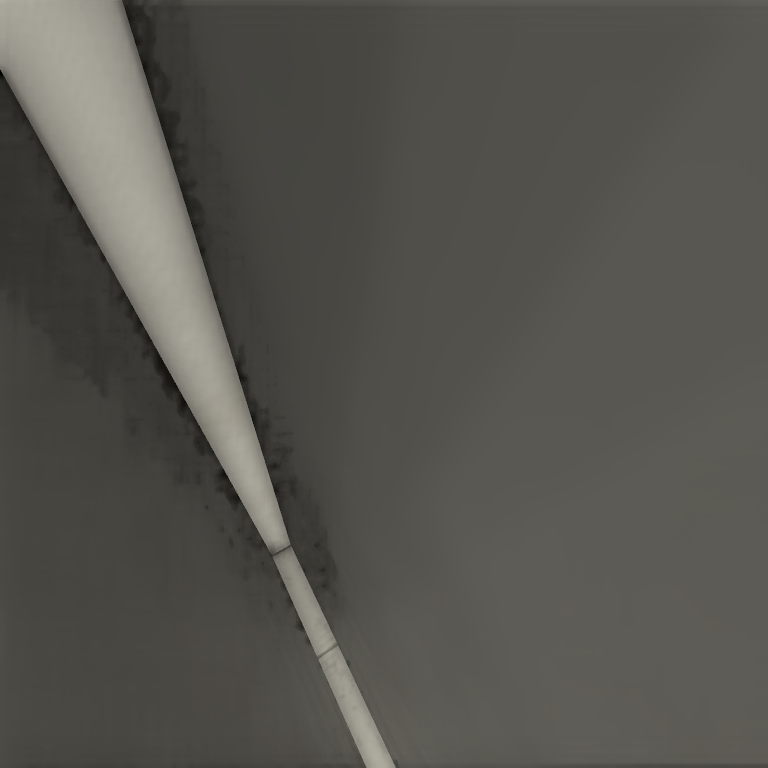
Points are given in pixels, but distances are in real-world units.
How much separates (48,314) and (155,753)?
11.5cm

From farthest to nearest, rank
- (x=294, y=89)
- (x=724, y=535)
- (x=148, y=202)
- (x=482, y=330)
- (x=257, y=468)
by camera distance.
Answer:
(x=257, y=468), (x=148, y=202), (x=294, y=89), (x=482, y=330), (x=724, y=535)

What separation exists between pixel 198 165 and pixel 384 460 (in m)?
0.219

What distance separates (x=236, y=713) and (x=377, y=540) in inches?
4.42

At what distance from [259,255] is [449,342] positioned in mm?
151

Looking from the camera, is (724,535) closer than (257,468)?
Yes

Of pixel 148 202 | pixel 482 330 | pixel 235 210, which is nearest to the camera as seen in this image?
pixel 482 330

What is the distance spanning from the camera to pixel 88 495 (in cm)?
8.8

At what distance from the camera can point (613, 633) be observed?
79 mm

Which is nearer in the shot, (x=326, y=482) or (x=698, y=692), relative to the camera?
(x=698, y=692)

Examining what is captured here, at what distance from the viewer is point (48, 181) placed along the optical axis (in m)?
0.234

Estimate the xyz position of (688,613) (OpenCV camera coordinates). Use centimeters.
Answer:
(4.7, 3.5, 6.2)

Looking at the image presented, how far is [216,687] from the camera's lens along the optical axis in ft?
0.383

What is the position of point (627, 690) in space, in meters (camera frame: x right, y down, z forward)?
(0.050, 0.063, 0.083)

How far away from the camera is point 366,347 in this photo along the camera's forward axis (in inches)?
5.14

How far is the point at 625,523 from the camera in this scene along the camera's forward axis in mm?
66

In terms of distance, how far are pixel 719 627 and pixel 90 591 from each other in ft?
0.331

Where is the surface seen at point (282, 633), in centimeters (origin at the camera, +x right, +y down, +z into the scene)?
(-10.8, 26.6, 42.7)

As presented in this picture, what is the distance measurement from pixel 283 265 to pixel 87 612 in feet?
0.462

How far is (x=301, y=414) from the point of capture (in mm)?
278

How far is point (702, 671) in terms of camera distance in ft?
0.210

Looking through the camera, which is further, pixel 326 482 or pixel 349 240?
pixel 326 482

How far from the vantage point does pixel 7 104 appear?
214 millimetres
